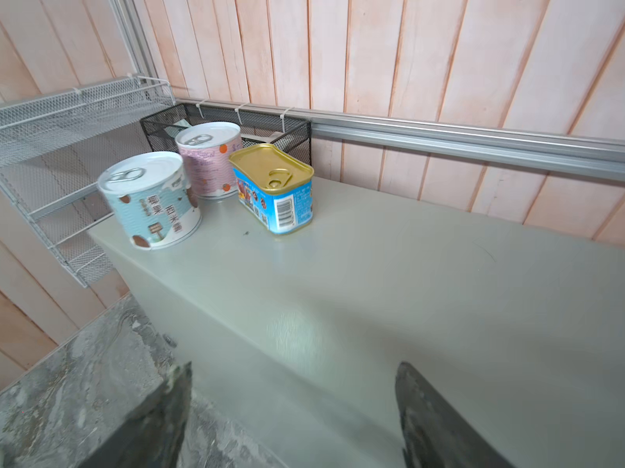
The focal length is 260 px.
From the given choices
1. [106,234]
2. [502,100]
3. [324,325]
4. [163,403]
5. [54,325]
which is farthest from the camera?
[54,325]

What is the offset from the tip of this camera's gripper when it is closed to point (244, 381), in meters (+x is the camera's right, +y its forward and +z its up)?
(-0.055, 0.146, -0.080)

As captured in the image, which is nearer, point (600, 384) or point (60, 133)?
point (600, 384)

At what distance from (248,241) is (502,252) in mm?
215

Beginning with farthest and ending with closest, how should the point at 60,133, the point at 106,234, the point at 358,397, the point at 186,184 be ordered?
the point at 60,133 → the point at 106,234 → the point at 186,184 → the point at 358,397

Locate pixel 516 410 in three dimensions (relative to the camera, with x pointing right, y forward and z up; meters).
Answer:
(0.101, 0.141, -0.082)

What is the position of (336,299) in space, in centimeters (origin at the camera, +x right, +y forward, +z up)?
(1.6, 19.3, -4.5)

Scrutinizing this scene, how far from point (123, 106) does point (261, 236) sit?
49.6cm

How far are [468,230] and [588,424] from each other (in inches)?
5.49

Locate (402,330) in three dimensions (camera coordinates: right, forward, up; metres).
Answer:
(0.057, 0.174, -0.058)

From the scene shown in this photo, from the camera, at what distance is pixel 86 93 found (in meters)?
0.473

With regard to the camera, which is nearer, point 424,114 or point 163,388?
point 163,388

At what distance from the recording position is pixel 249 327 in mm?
178

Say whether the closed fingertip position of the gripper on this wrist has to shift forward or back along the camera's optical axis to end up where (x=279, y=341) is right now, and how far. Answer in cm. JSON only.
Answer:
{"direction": "forward", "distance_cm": 7.5}

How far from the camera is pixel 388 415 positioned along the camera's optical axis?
139 mm

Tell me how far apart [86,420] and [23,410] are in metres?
0.138

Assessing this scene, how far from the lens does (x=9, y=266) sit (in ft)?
1.555

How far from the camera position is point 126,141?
58.4cm

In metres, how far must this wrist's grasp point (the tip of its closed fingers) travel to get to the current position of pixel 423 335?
0.109

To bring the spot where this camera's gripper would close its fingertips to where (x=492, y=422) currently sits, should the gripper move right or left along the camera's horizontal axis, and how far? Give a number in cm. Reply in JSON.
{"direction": "right", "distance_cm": 9.6}

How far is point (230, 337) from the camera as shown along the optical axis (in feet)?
0.616

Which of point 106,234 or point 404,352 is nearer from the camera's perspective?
point 404,352

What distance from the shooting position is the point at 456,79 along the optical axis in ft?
1.138

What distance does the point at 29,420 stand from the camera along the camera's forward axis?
1.447ft

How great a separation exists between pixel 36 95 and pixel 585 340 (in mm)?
781

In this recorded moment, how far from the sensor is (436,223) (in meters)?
0.256

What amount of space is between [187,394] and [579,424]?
0.179m
